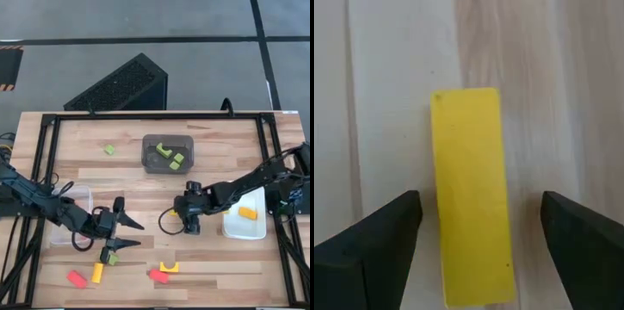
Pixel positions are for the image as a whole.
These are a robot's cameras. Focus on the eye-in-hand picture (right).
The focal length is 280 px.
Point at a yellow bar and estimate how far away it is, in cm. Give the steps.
Position in the image: (468, 173)
Edge pixels: (437, 199), (506, 194)
Span in the image = √((506 − 437)² + (199 − 194)²) = 69 px
Real span ≈ 2.3 cm
Depth = focal length × real span / span in the image = 280 × 2.3 / 69 = 9.3 cm
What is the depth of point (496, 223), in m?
0.09
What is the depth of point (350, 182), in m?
0.10
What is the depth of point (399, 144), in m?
0.11
